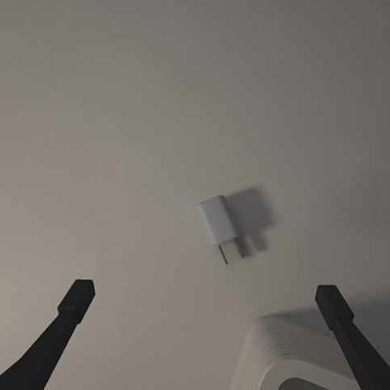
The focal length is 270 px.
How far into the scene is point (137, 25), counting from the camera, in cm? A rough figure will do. 26 centimetres.
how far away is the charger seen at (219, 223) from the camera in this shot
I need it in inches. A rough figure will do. 8 inches.
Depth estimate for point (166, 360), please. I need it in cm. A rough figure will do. 21 centimetres.
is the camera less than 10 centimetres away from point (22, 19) No.
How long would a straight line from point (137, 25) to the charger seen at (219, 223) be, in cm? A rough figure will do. 20 centimetres.
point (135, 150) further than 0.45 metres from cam No.
